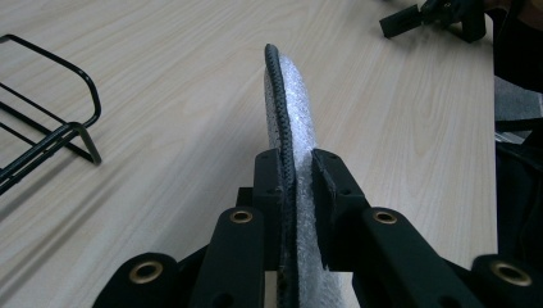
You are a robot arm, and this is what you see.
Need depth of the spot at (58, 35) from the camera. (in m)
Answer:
0.231
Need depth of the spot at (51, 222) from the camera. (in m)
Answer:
0.154
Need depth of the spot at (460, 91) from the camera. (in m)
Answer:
0.303
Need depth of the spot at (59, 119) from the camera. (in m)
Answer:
0.185
